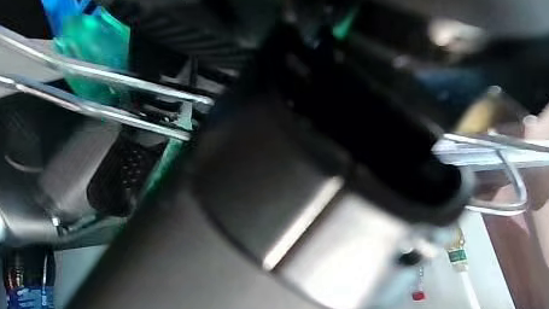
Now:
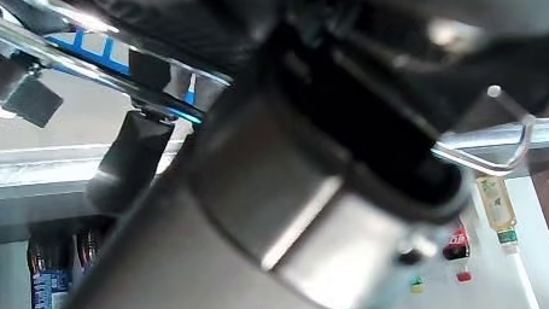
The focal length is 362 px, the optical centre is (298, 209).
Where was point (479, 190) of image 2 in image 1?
hidden
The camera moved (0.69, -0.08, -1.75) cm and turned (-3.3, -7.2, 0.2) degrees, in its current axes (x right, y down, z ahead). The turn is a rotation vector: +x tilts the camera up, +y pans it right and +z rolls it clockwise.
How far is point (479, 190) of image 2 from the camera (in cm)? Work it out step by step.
Same point in image 1: hidden, so can't triangulate
Estimated depth ~ 87.8 cm
